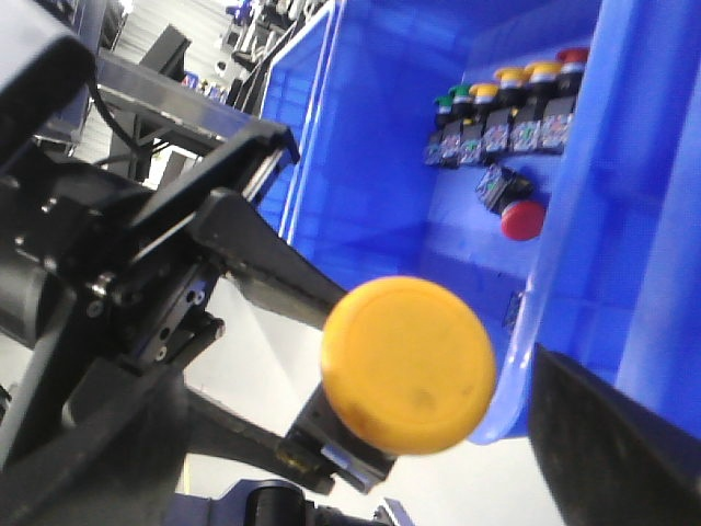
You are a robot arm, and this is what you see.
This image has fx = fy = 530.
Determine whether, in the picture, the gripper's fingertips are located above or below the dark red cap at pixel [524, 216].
below
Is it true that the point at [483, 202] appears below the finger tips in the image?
nope
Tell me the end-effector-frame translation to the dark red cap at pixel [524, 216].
right: 0.139 m, down: 0.054 m, forward: 0.312 m
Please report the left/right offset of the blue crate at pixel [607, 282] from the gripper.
right: 0.094 m
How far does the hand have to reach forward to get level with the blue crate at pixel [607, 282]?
approximately 0.083 m
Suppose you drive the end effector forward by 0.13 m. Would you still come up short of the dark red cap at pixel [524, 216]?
yep
